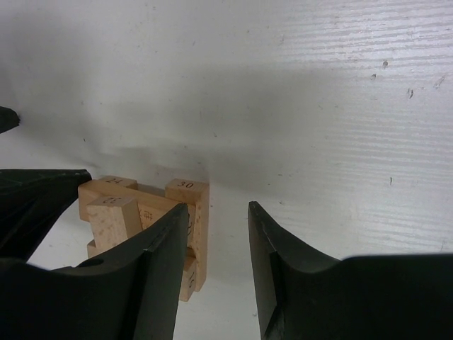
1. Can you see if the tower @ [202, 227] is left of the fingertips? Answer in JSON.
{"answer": true}
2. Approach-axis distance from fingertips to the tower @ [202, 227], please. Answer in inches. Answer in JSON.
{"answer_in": 0.2}
